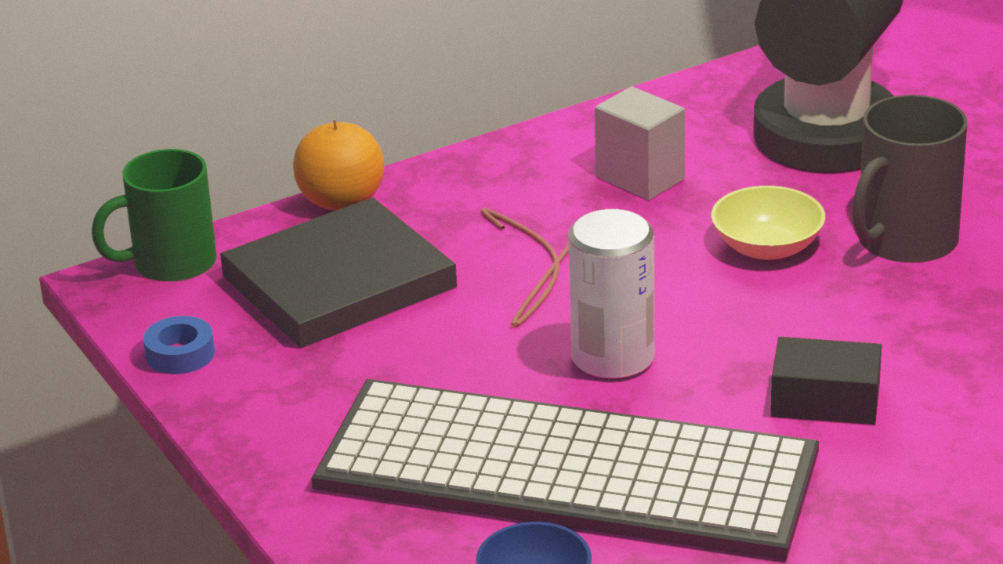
the spot at (941, 149) z-depth: 2.06 m.
lens-to-keyboard located at (571, 467) distance: 1.87 m.
distance camera to the mug located at (164, 216): 2.10 m.
